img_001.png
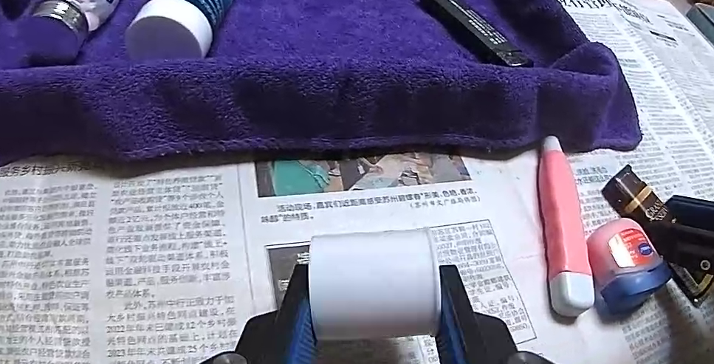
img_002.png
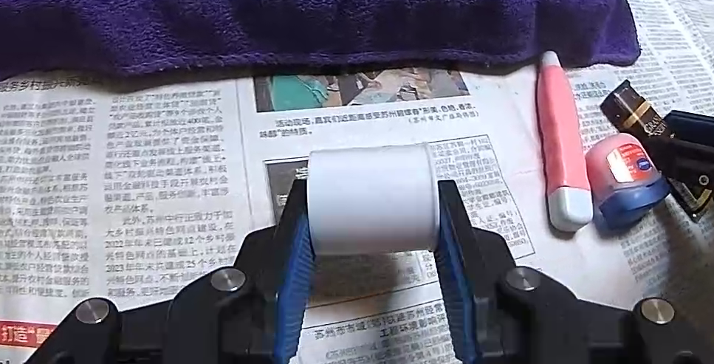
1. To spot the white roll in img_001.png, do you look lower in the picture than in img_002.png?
yes
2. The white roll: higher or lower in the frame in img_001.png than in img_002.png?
lower
